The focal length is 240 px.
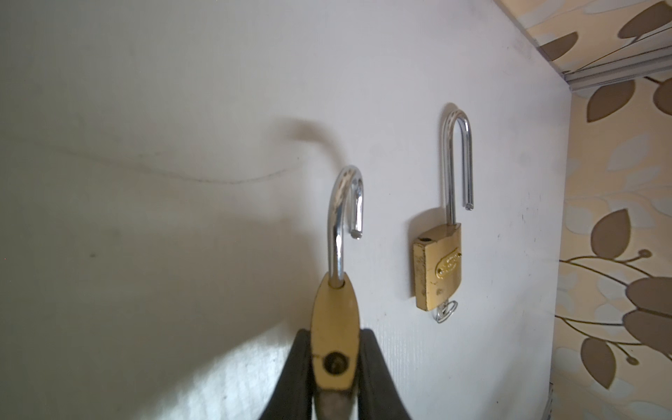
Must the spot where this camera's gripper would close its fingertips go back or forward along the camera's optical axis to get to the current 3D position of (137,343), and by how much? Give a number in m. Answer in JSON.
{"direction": "back", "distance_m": 0.021}

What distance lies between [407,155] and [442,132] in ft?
0.155

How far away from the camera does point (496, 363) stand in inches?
11.81

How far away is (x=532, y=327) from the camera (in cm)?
41.8

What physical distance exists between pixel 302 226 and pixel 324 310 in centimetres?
3.8

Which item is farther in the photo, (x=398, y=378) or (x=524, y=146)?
(x=524, y=146)

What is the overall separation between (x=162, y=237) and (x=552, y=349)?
0.904 m

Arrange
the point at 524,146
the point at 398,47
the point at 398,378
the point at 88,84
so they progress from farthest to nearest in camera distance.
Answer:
the point at 524,146 > the point at 398,378 > the point at 398,47 > the point at 88,84

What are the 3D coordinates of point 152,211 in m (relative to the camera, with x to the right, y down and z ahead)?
(-0.057, 0.000, 0.073)

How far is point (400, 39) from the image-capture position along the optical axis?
0.462 ft

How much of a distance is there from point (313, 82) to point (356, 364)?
10.4 centimetres

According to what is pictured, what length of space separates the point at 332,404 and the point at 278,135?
0.289ft

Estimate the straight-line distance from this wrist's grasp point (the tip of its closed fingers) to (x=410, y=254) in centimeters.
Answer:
8.9

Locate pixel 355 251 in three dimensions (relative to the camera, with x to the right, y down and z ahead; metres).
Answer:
(0.011, 0.021, 0.128)

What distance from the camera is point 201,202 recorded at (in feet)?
0.266

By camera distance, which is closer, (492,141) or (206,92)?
(206,92)

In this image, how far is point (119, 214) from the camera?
6.8 centimetres

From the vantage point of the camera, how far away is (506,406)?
345 mm

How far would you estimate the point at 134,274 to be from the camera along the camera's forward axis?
0.072 m

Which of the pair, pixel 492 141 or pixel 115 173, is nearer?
pixel 115 173

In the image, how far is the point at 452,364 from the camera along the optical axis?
0.218 m

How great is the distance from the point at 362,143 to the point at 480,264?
201 mm

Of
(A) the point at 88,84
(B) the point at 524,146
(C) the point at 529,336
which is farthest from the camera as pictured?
(C) the point at 529,336

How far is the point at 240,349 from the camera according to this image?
9.5cm

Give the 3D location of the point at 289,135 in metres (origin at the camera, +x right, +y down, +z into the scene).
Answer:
(-0.019, -0.029, 0.099)

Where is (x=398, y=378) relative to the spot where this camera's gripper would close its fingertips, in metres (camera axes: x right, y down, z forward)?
(0.045, 0.060, 0.071)

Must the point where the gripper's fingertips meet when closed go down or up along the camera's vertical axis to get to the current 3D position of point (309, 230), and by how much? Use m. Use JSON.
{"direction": "up", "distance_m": 0.042}
